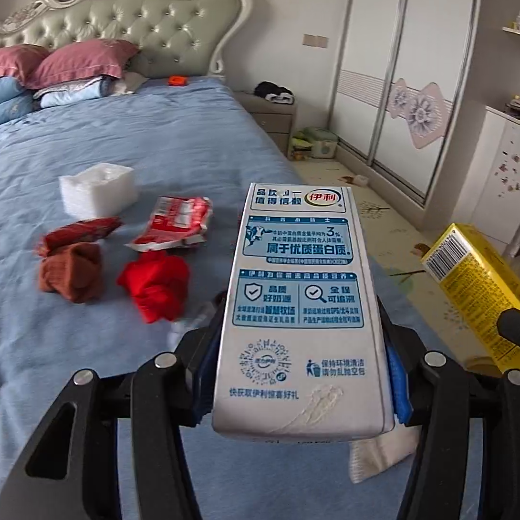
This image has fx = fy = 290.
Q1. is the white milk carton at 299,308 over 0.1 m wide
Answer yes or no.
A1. no

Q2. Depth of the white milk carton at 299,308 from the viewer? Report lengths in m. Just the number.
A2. 0.092

